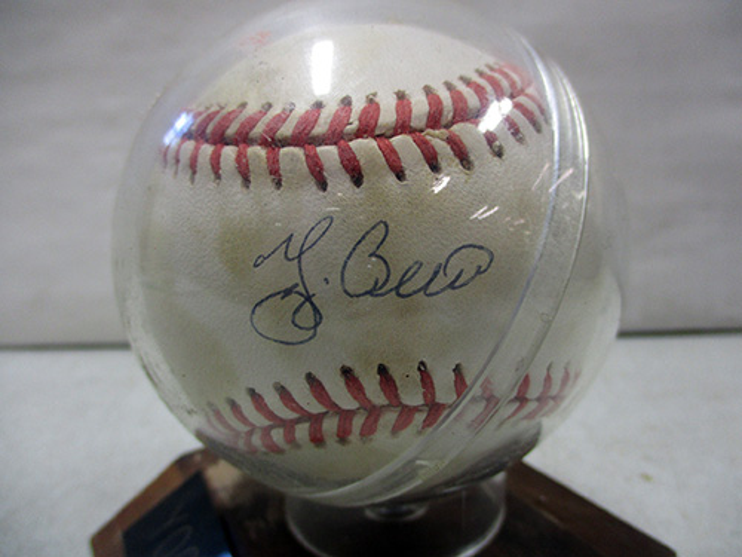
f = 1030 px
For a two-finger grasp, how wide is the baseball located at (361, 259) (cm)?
7.3cm
